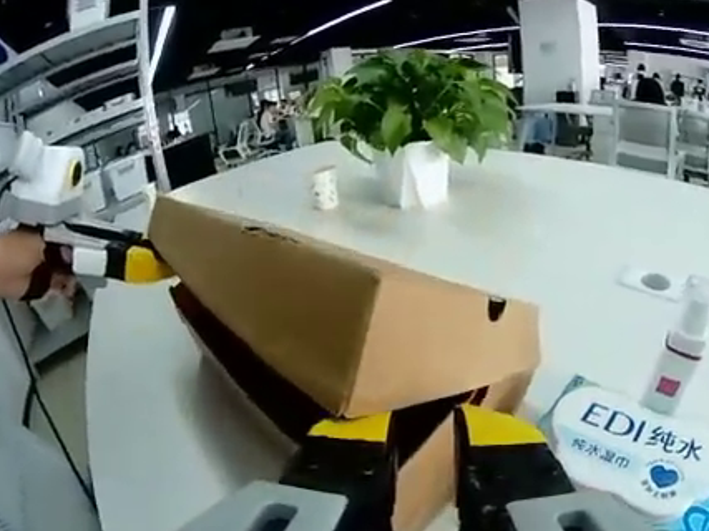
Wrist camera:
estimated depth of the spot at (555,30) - 387.4 centimeters
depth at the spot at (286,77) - 633.2 centimeters
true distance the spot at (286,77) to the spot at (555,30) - 511.8 centimeters
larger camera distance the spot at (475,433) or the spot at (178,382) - the spot at (178,382)
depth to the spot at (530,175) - 74.8 centimeters
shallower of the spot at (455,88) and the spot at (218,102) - the spot at (455,88)
